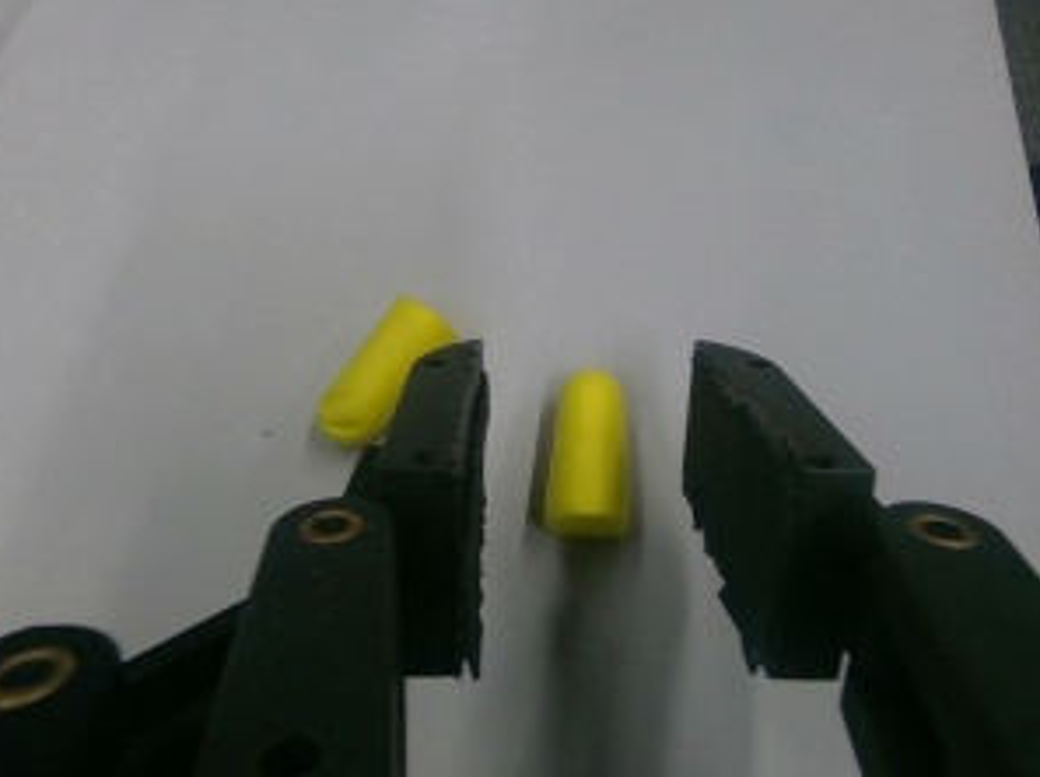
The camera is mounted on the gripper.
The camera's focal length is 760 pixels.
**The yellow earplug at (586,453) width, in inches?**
0.4 in

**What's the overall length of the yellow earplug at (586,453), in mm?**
25 mm

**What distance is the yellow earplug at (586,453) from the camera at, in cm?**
11.0 cm

